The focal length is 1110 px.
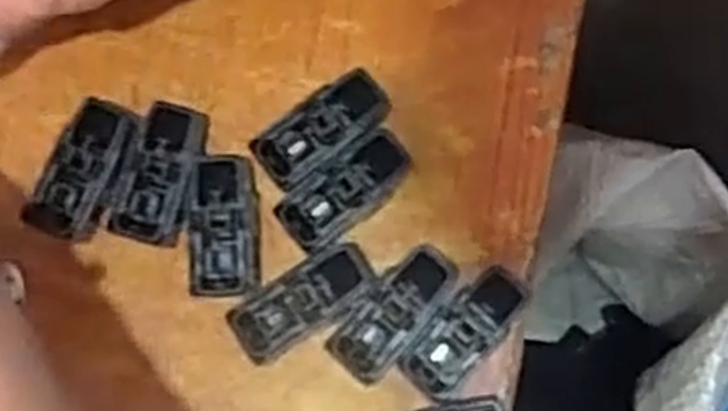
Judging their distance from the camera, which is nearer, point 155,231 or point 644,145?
point 155,231

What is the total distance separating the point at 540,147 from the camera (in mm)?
405

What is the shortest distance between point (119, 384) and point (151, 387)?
0.011 meters

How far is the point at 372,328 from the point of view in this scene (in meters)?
0.382

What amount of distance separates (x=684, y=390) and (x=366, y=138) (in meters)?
0.160

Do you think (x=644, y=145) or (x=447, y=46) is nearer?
(x=447, y=46)

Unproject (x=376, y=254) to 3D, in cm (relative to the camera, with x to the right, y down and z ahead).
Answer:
(0.5, 1.8, 40.1)

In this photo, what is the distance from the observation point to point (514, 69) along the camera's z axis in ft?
1.344

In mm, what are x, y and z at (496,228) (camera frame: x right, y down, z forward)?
(48, 8, 401)

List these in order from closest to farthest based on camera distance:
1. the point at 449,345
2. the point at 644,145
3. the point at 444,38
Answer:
1. the point at 449,345
2. the point at 444,38
3. the point at 644,145

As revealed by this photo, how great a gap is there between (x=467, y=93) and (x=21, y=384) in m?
0.191

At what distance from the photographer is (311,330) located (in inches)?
15.05

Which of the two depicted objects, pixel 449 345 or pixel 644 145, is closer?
pixel 449 345

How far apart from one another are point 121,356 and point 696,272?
0.859 feet

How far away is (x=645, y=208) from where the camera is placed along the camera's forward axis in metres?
0.476

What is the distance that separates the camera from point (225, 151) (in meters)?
0.412

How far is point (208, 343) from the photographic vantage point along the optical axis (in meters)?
0.399

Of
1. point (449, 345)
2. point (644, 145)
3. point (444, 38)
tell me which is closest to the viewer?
point (449, 345)

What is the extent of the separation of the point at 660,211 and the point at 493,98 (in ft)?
0.369

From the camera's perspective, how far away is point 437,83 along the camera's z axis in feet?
1.349

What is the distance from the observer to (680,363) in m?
0.435

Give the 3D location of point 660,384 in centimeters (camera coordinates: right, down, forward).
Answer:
(11.9, 7.2, 43.9)

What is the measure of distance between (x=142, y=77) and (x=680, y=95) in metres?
0.234
